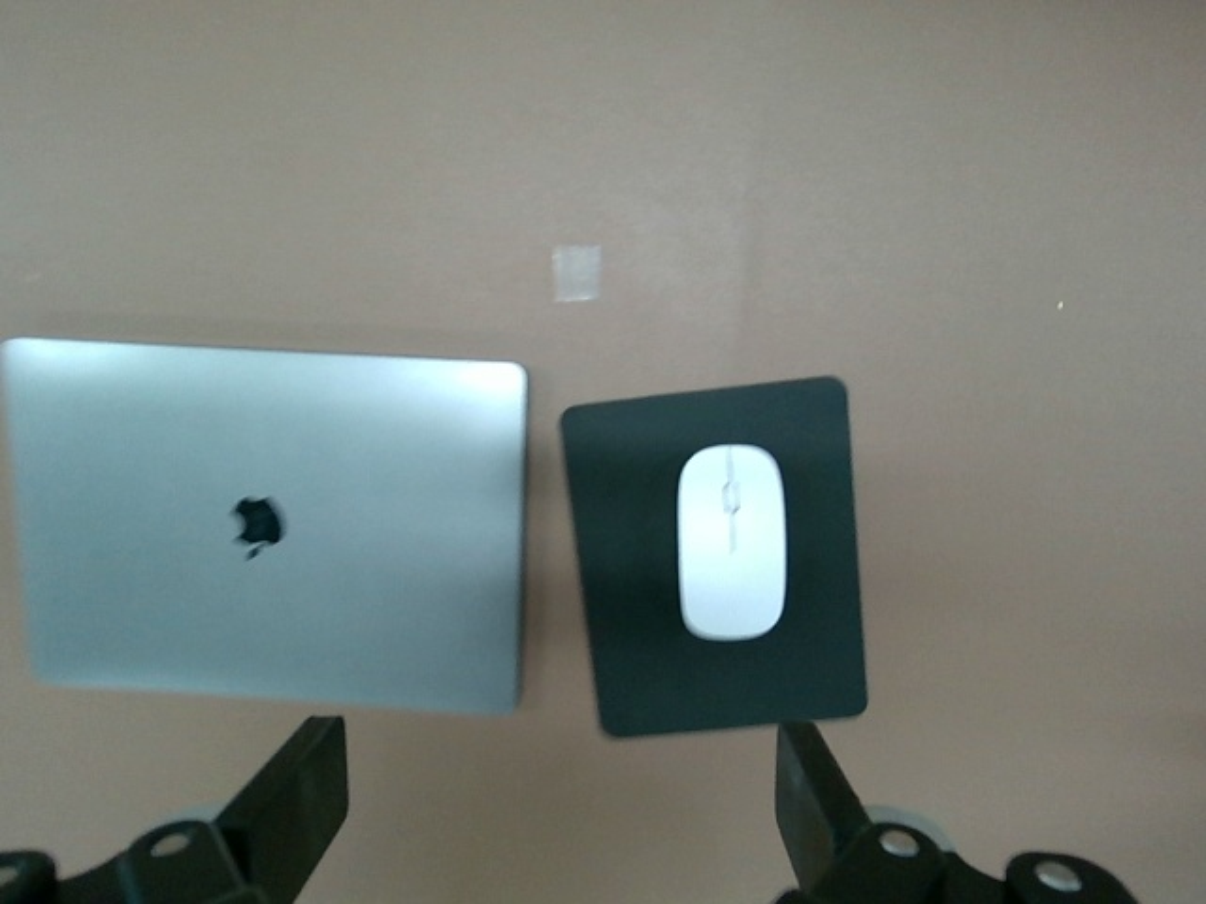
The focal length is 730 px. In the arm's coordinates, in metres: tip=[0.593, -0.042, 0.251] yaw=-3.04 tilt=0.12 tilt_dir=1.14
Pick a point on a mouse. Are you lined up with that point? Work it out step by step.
Mouse: at (730, 484)
Where the gripper would land: (617, 483)
Gap right in the image ≈ 0.063 m
Gap up in the image ≈ 0.001 m
Image right, in the arm's axes = (cos(yaw), sin(yaw)) = (cos(-3.04), sin(-3.04)) = (-0.995, -0.101)
Image up, in the arm's axes = (-sin(yaw), cos(yaw)) = (0.101, -0.995)
Move = gap right · image right + gap up · image up = 0.063 · (-0.995, -0.101) + 0.001 · (0.101, -0.995) = (-0.063, -0.007) m
Target = tip + move = (0.593, -0.042) + (-0.063, -0.007) = (0.530, -0.049) m
Length of the move = √((-0.063)² + (-0.007)²) = 0.063 m
Lined up (within 0.02 m)? 0.063 ≥ 0.02, so no
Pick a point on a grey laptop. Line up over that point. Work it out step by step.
Grey laptop: at (291, 526)
Where the gripper would land: (617, 483)
Gap right in the image ≈ -0.190 m
Gap up in the image ≈ -0.022 m
Image right, in the arm's axes = (cos(yaw), sin(yaw)) = (cos(-3.04), sin(-3.04)) = (-0.995, -0.101)
Image up, in the arm's axes = (-sin(yaw), cos(yaw)) = (0.101, -0.995)
Move = gap right · image right + gap up · image up = -0.190 · (-0.995, -0.101) + (-0.022) · (0.101, -0.995) = (0.187, 0.041) m
Target = tip + move = (0.593, -0.042) + (0.187, 0.041) = (0.780, -0.001) m
Length of the move = √(0.187² + 0.041²) = 0.191 m
Lined up before moving (within 0.02 m)? 0.191 ≥ 0.02, so no
